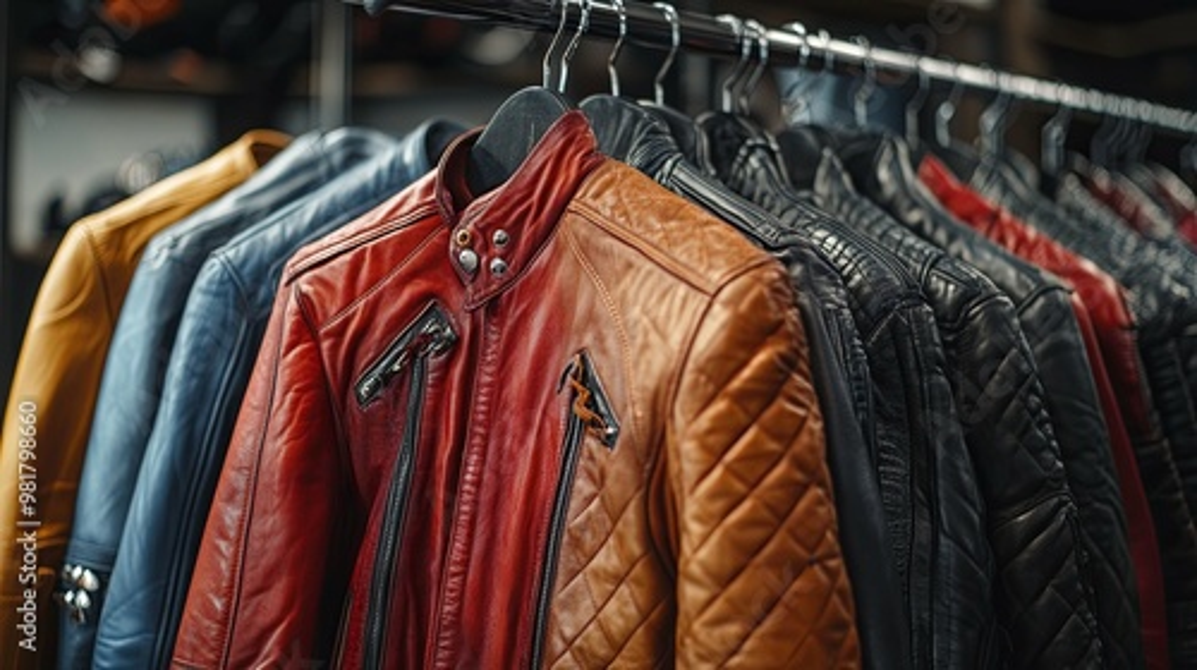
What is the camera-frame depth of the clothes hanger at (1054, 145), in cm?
161.1
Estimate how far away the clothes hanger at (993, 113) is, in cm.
146.6
